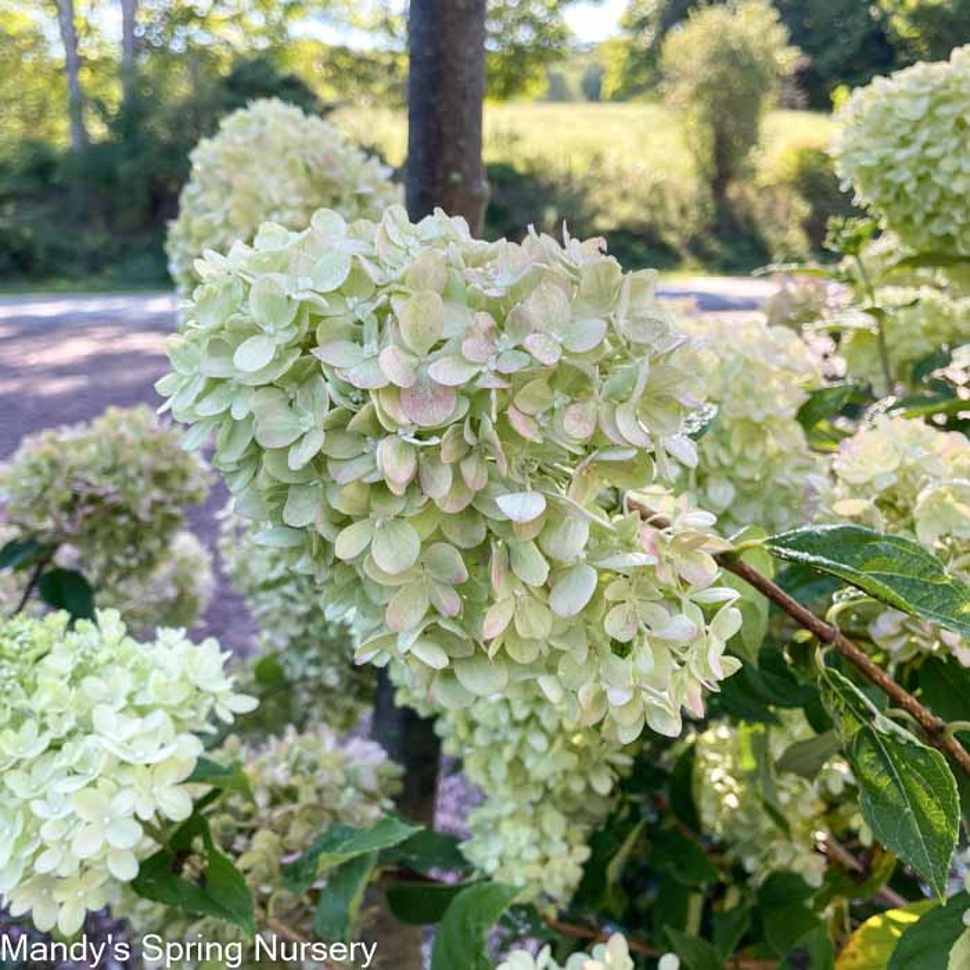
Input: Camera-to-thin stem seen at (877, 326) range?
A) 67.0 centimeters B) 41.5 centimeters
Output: A) 67.0 centimeters
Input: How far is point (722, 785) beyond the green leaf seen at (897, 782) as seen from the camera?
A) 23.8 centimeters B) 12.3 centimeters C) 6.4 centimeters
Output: A) 23.8 centimeters
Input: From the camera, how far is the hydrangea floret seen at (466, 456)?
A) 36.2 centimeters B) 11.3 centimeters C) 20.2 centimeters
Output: A) 36.2 centimeters
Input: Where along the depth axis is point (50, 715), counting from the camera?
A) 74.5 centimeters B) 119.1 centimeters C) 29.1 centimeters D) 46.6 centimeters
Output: D) 46.6 centimeters
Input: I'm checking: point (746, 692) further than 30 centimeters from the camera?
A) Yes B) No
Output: A) Yes
